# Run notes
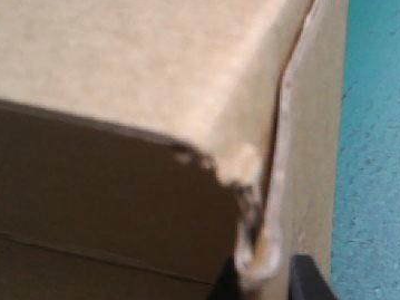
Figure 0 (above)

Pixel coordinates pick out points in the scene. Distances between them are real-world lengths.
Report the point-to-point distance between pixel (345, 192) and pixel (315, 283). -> approximately 7.9 in
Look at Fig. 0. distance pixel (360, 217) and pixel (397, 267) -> approximately 1.3 in
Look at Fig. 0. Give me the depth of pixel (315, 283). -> approximately 4.0 in
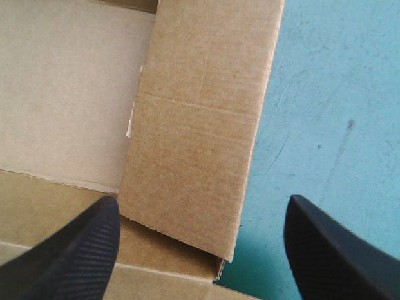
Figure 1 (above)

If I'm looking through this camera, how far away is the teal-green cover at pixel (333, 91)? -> approximately 12.3 in
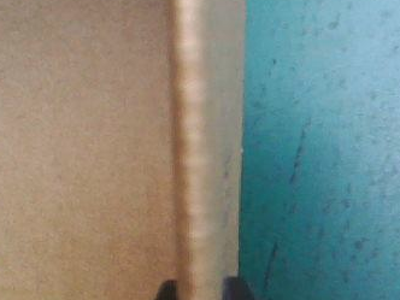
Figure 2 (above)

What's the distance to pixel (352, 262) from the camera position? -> approximately 10.5 in
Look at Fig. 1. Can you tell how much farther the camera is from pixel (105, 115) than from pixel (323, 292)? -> approximately 8.2 in
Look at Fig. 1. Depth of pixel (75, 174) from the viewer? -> approximately 11.7 in
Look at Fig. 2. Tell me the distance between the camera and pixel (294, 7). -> approximately 11.8 in
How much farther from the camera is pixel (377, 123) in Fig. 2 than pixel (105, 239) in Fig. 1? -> 6.7 in
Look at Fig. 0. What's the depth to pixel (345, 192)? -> approximately 11.6 in
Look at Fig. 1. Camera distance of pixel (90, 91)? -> approximately 11.8 in
